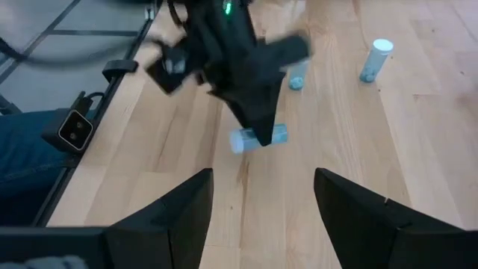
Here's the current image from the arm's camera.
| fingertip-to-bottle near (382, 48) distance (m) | 0.318 |
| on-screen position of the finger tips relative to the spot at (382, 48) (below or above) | below |
